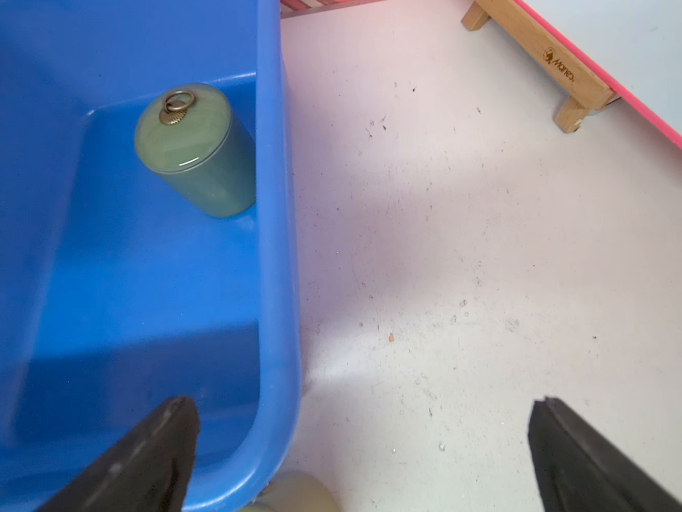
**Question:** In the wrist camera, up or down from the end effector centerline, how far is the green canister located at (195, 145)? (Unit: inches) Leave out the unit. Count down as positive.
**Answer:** -0.7

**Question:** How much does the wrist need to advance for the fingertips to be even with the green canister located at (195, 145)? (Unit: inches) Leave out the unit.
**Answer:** 7.8

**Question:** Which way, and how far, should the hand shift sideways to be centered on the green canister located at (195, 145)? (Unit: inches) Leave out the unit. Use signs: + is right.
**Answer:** -5.4

